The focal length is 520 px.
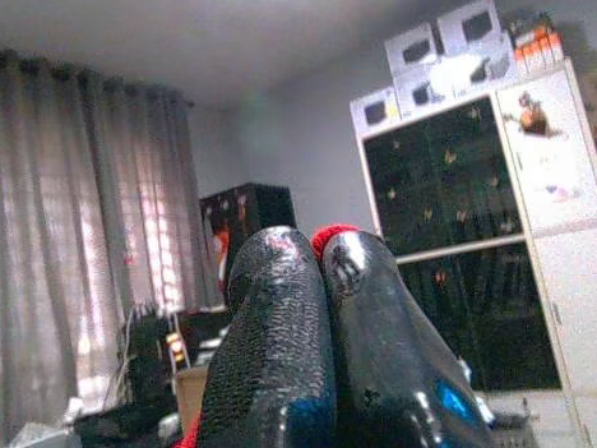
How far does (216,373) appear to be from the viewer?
0.226 ft

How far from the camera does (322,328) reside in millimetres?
69

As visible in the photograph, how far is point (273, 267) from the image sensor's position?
0.252ft

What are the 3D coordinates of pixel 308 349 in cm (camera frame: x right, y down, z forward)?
(0.1, 1.5, 6.5)

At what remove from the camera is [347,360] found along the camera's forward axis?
0.218 ft

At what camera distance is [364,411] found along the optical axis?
0.062 metres

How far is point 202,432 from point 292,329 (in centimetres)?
1.6

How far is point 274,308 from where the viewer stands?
6.9 centimetres

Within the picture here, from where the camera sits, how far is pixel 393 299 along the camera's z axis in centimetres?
7.0

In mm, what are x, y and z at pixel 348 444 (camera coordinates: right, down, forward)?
(6, 26, 63)

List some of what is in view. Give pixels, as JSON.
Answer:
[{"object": "tall cabinet", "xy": [496, 239]}]

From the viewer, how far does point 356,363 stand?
6.5 centimetres
